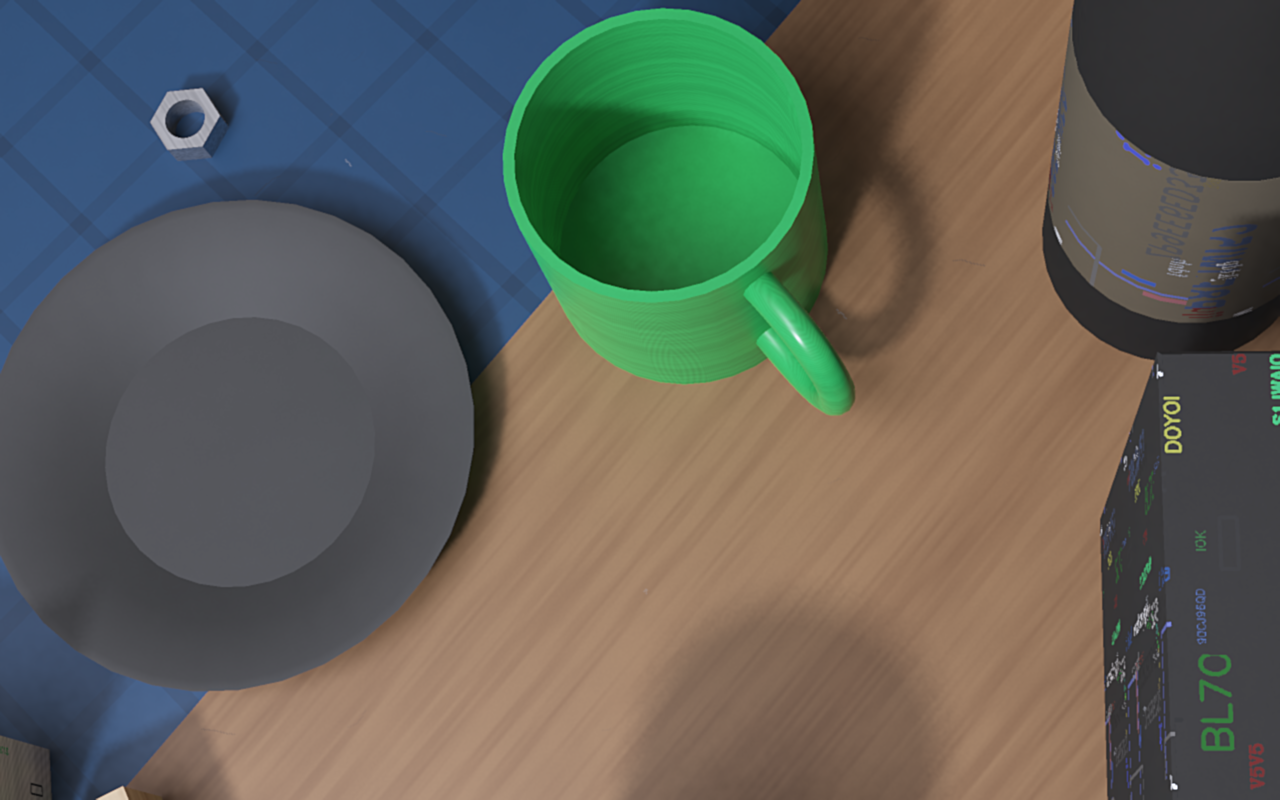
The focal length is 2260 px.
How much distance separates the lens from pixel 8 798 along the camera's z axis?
0.63 metres

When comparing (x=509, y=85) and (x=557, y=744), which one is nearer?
(x=557, y=744)

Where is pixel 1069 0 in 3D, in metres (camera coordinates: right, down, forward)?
(0.130, -0.121, 0.684)

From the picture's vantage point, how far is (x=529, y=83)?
610mm

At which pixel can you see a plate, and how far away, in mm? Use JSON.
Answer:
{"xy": [230, 445], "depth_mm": 677}

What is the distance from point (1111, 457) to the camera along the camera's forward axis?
0.65m

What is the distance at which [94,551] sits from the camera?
2.191ft

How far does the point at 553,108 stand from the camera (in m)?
0.63

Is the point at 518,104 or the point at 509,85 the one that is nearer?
the point at 518,104

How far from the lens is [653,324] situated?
24.00 inches

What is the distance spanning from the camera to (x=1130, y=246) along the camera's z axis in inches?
22.49

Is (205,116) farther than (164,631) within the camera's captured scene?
Yes

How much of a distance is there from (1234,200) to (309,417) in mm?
287

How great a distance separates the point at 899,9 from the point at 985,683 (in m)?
0.21

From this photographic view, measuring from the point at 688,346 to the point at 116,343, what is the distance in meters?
0.18

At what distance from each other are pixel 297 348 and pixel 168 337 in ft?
0.13

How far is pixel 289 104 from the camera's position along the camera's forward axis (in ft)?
2.32

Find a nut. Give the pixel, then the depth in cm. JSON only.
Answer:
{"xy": [181, 108], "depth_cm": 70.7}

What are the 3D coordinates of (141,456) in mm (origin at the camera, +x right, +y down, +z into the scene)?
(-150, 17, 679)
